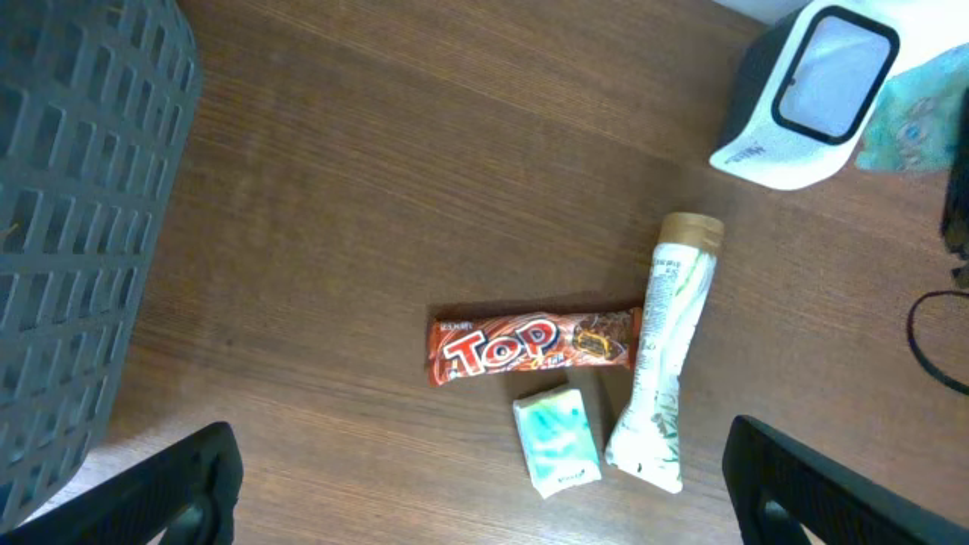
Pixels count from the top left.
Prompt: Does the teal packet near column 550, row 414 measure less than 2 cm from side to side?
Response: No.

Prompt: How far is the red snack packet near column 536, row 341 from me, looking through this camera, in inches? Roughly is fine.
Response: I'd say 15 in.

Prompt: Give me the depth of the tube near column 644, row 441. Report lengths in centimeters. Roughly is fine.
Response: Roughly 38 cm.

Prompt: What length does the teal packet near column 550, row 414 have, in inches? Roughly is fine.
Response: It measures roughly 3 in.

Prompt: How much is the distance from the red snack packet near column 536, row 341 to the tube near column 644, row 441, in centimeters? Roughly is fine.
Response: They're about 11 cm apart.

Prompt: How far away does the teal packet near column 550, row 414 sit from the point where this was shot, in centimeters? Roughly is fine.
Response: Somewhere near 39 cm.

